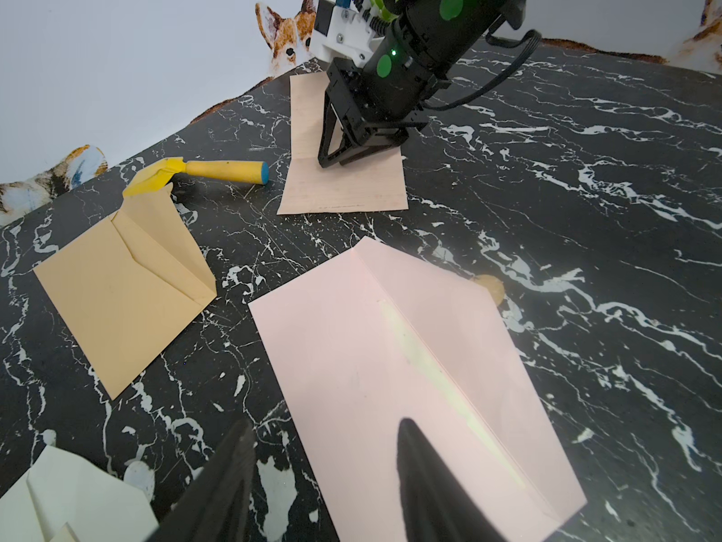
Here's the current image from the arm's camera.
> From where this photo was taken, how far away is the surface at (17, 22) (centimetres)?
30.3
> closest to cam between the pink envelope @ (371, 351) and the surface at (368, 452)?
surface at (368, 452)
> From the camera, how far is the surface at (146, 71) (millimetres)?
412
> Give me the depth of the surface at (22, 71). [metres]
0.322
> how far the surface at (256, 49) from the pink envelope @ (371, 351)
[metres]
0.544
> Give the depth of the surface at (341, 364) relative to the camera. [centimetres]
23.0
